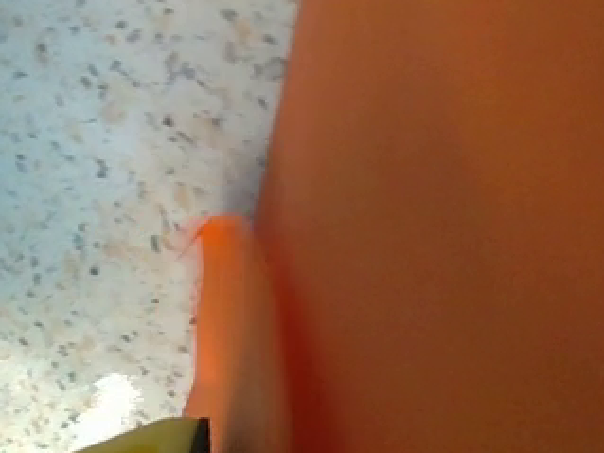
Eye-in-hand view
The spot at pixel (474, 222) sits 94 millimetres from the camera.
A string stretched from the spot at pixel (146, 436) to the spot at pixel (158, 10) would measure 67 millimetres.
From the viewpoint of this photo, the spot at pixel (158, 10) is 116 millimetres away.
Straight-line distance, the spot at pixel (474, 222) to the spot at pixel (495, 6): 26 millimetres.
